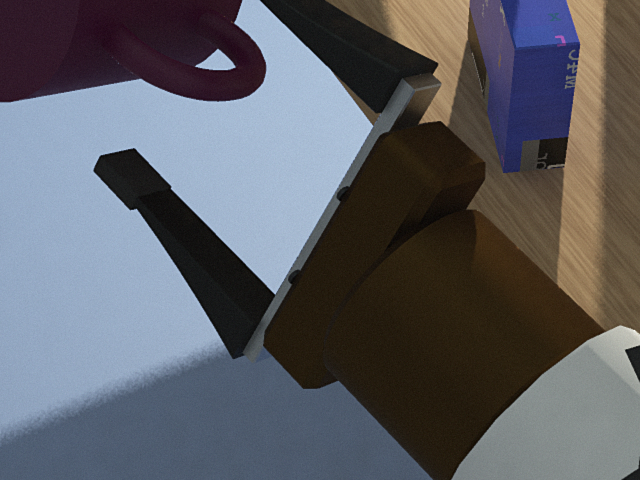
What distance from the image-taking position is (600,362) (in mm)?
511

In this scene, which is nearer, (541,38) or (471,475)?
(471,475)

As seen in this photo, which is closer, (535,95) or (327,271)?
(327,271)

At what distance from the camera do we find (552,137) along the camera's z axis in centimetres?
83.2

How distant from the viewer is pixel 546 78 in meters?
0.80

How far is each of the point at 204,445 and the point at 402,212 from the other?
3.492 ft

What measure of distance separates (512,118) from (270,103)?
1044mm

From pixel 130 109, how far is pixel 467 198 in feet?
4.33

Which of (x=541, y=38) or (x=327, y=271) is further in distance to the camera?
(x=541, y=38)

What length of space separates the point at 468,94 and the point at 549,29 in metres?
0.09

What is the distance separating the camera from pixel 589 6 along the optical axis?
0.92m

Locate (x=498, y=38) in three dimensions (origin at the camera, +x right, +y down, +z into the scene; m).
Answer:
(0.078, -0.088, 0.824)

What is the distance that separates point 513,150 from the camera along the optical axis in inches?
32.86

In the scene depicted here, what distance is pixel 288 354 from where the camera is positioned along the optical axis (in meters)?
0.58

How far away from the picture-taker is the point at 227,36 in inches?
24.27

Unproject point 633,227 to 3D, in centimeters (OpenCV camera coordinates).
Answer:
(13.6, -0.5, 82.4)

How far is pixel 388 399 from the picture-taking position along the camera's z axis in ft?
1.75
